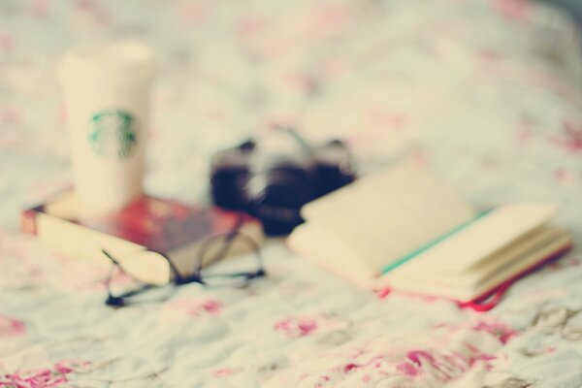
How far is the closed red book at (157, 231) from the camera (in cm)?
164.7
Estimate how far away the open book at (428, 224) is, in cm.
163.0
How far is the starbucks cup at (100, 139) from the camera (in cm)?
165.7
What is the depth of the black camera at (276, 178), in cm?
171.9
